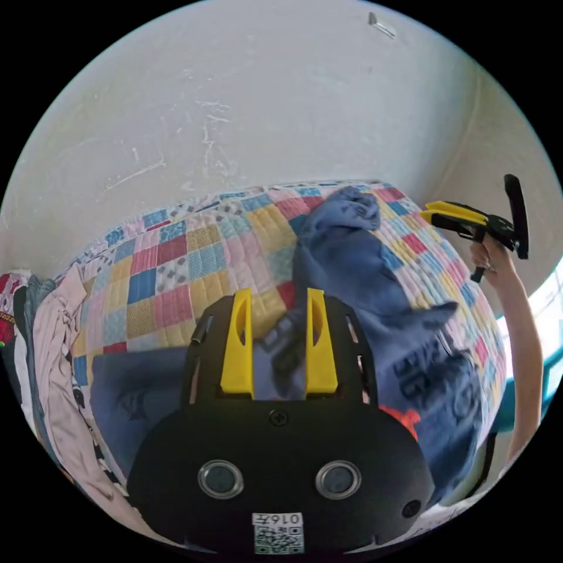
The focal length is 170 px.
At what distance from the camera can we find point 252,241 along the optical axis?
0.283 meters

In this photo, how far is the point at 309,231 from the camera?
27.0 centimetres

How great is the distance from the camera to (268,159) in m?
0.317

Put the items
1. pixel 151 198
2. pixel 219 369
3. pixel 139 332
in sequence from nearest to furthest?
1. pixel 219 369
2. pixel 139 332
3. pixel 151 198

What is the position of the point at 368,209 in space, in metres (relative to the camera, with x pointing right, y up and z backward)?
(0.197, 0.182, -0.335)

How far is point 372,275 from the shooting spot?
0.247 m

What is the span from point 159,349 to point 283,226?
0.295 meters

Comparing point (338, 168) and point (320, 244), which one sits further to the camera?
point (338, 168)

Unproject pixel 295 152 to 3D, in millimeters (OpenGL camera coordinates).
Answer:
(28, 324, -320)

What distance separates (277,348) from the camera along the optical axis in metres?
0.186

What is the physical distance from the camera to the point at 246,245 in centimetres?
27.9

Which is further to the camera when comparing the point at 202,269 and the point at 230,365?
the point at 202,269

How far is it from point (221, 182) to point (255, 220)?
0.140 metres

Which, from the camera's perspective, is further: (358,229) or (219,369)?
(358,229)

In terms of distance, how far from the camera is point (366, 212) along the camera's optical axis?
1.091 ft

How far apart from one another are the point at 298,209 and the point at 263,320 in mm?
244

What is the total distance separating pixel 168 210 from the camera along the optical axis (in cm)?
30.4

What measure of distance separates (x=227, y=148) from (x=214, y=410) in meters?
0.407

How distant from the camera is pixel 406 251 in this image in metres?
0.307

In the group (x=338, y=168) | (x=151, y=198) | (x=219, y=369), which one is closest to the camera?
(x=219, y=369)

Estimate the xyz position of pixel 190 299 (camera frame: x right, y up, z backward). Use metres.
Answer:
(-0.141, -0.019, -0.226)

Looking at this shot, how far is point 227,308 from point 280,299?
0.141m

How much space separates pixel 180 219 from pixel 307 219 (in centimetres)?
27.8
